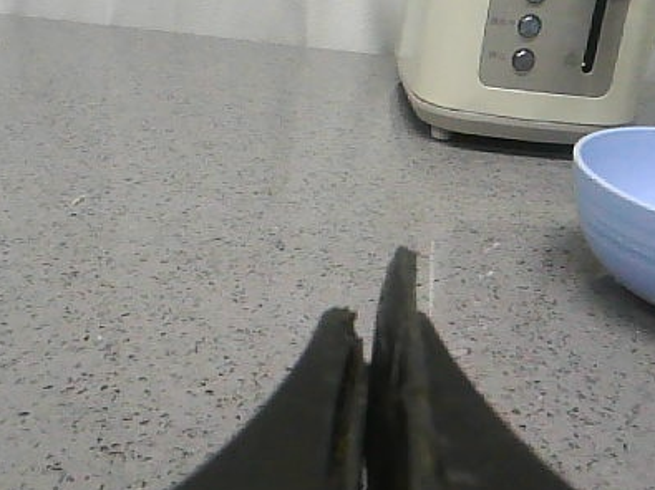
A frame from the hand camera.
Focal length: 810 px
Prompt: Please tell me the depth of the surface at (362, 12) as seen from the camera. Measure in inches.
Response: about 28.9in

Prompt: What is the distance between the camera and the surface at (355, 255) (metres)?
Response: about 0.365m

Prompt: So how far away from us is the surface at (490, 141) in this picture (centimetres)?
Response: about 53.1cm

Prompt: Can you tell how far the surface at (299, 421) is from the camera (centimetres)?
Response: about 8.2cm

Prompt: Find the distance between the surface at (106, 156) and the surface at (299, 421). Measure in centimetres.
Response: about 39.2cm

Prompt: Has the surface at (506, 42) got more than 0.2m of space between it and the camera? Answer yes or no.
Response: yes

